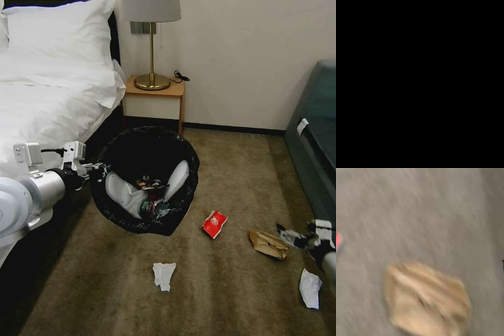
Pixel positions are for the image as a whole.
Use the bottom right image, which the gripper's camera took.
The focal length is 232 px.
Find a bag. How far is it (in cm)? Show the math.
Position in the image: (427, 304)
Edges: (384, 286), (467, 321)
Apparent span = √((467 − 384)² + (321 − 286)²) = 90 px
True span ≈ 15.9 cm
Distance from the camera = focal length × true span ÷ apparent span = 232 × 15.9 ÷ 90 = 41.0 cm
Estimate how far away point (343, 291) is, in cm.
47.2
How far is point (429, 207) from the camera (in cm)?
55.1
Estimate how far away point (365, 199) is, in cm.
57.7
